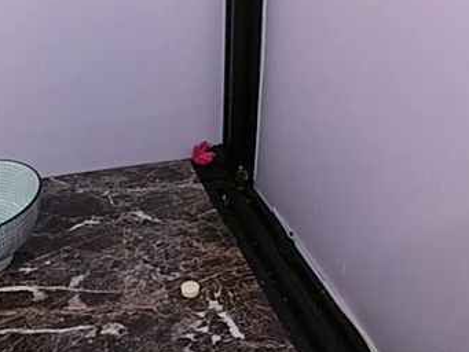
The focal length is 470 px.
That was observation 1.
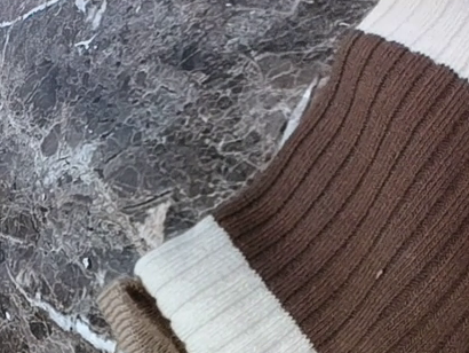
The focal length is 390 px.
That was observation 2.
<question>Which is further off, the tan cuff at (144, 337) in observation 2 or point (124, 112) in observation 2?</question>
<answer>point (124, 112) in observation 2</answer>
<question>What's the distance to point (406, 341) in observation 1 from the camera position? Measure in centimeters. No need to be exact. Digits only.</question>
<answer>29</answer>
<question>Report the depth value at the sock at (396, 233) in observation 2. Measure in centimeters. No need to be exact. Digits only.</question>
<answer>7</answer>
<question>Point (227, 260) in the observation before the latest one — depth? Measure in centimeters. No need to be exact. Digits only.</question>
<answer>35</answer>
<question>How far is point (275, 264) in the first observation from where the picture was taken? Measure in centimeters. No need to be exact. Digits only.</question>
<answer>37</answer>
